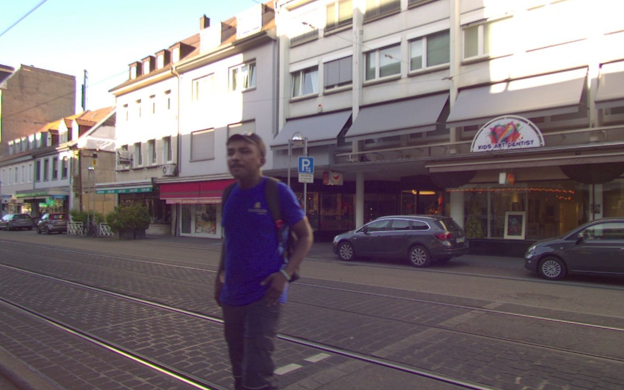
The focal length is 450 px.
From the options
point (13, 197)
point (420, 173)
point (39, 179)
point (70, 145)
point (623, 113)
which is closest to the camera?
point (623, 113)

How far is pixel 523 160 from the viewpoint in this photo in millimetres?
13683

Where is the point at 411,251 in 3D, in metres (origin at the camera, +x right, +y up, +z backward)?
(3.00, -1.66, -13.42)

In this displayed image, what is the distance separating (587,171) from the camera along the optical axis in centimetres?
1345

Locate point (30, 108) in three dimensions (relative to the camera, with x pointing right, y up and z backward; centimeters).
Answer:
(-3577, 1068, -5652)

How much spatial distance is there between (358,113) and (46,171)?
123 feet

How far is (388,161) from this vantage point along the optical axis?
62.1 ft

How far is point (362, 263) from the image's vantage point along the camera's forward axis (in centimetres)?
1479

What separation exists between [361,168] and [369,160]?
195cm

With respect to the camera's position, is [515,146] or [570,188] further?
[570,188]

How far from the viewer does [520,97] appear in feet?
49.1

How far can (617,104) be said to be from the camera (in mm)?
12661

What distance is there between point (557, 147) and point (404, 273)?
5.68 metres

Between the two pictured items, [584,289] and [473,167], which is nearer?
[584,289]

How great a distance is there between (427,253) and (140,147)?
2581 cm

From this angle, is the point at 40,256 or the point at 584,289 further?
the point at 40,256

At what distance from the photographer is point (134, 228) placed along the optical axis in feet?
85.1

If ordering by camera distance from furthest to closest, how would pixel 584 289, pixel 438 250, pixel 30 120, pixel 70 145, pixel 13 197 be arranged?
pixel 30 120 > pixel 13 197 > pixel 70 145 > pixel 438 250 > pixel 584 289

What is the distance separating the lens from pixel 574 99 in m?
13.4

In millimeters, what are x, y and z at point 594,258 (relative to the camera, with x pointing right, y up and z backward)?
(6373, -1388, -10134)

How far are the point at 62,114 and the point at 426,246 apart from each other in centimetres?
6043

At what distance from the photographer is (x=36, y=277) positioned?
9950 mm

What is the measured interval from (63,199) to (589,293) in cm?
4174
